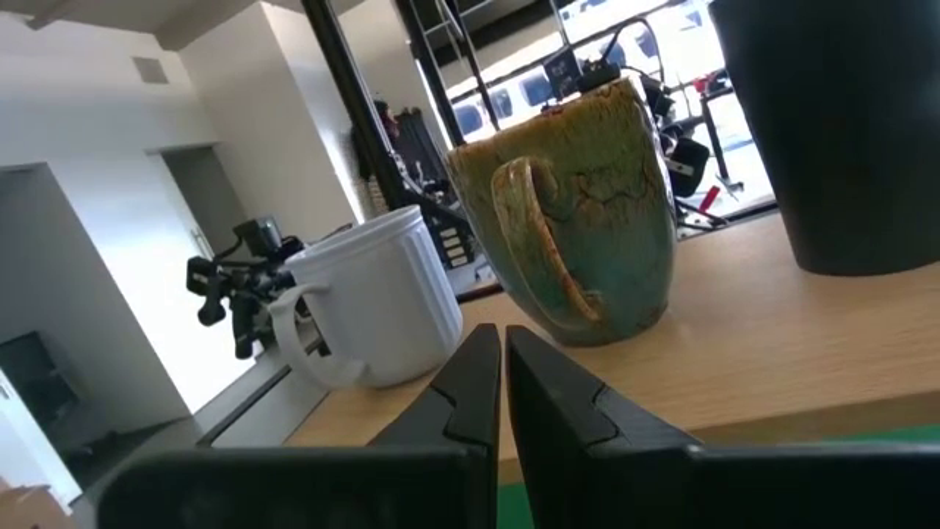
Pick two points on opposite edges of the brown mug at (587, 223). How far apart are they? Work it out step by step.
Physical size ≈ 8.6 cm
Endpoints: (492, 265), (670, 187)
Apparent size = √((670 − 492)² + (265 − 187)²) = 194 px
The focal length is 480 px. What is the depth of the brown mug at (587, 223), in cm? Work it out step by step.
Distance = focal length × physical size / apparent size = 480 × 8.6 / 194 = 21.3 cm
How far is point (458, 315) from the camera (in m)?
0.301
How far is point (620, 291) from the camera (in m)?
0.216
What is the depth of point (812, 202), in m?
0.203
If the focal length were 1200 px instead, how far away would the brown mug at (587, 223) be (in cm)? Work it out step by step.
Distance = focal length × physical size / apparent size = 1200 × 8.6 / 194 = 53.2 cm
